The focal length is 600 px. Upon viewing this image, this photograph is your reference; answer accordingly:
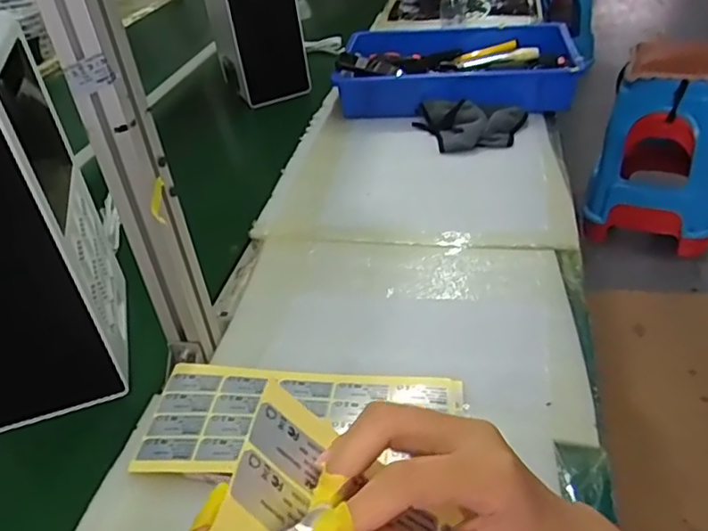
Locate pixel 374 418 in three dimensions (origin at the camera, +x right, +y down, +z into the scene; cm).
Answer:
(0.9, 6.3, 24.9)

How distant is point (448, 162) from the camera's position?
946 millimetres

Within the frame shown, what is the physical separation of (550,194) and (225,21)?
750 mm

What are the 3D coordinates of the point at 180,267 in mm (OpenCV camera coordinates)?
(-168, 2, 580)

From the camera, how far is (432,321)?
2.220 feet

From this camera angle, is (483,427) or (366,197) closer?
(483,427)

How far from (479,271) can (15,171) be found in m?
0.487

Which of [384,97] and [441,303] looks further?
[384,97]

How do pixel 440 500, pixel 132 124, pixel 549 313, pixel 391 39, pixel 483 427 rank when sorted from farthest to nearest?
1. pixel 391 39
2. pixel 549 313
3. pixel 132 124
4. pixel 483 427
5. pixel 440 500

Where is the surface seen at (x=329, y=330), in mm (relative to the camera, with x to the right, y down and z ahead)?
(-28, 74, 681)

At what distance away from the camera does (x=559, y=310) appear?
658mm

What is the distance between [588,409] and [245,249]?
0.479 meters

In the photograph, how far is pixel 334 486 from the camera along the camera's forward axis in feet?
0.789

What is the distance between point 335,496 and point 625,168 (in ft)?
6.094

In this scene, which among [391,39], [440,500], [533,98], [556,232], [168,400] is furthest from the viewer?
[391,39]

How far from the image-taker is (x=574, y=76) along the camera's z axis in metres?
1.020

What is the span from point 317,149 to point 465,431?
80.3cm

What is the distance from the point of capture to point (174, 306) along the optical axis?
0.602 m

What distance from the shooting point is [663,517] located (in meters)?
1.208

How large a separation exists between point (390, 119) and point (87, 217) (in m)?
0.606

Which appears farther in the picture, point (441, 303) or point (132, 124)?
point (441, 303)

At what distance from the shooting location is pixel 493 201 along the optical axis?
2.851ft

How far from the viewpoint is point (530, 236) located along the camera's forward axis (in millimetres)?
786
